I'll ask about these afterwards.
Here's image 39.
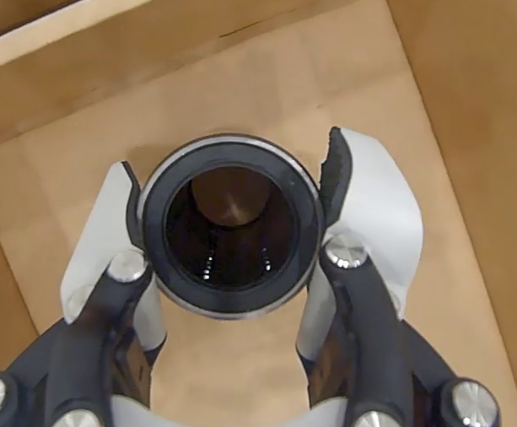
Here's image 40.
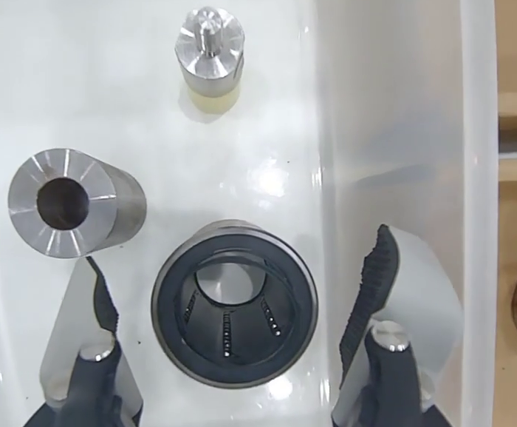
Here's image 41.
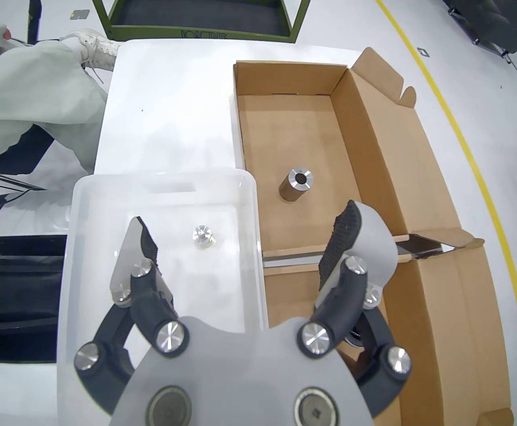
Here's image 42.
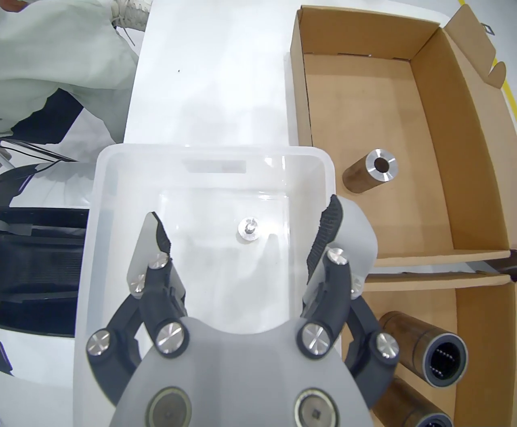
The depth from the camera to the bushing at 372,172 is 8.0 inches.
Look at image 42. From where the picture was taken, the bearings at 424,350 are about 6.1 inches away.
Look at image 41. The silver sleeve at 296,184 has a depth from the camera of 10.9 inches.
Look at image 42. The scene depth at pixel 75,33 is 11.7 inches.
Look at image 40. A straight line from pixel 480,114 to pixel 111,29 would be 6.4 inches long.
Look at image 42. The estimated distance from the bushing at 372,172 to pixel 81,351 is 11.9 inches.
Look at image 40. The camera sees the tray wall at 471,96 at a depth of 3.3 inches.
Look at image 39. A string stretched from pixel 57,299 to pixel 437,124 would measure 7.5 inches.
